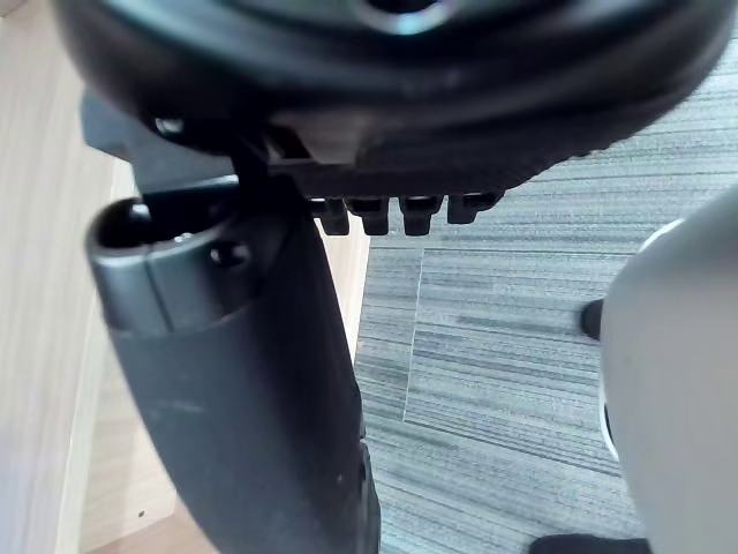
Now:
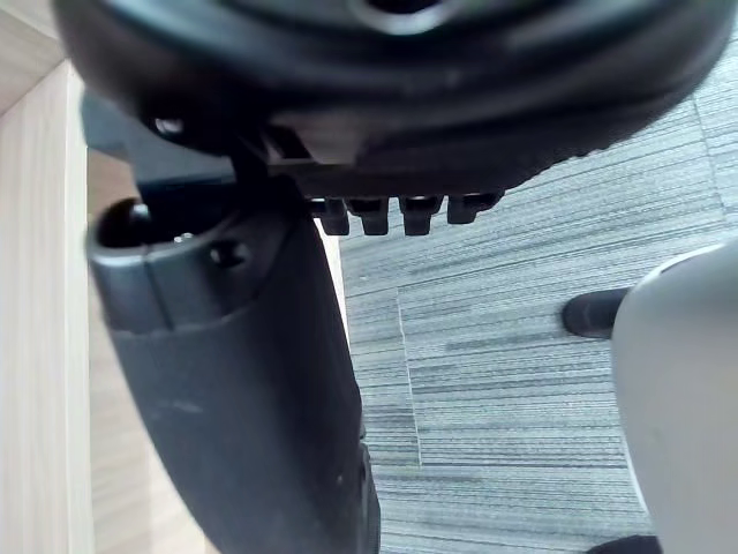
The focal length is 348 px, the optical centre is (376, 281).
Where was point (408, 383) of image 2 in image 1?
[411, 344]
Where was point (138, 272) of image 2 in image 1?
on the gripper
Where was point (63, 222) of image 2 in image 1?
hidden
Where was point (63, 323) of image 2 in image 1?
[112, 184]
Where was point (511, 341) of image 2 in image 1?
[523, 327]
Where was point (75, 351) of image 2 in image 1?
hidden
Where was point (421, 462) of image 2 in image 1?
[404, 418]
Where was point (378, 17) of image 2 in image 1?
on the gripper
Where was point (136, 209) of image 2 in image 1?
on the gripper
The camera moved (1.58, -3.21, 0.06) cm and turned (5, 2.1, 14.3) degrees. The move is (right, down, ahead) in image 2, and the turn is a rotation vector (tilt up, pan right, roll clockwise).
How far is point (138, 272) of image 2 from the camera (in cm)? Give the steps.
Same point in image 1: it moves with the camera, so can't triangulate
Depth ≈ 4.5 cm
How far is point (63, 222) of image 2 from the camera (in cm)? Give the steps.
Same point in image 1: hidden, so can't triangulate
Depth ≈ 29.6 cm
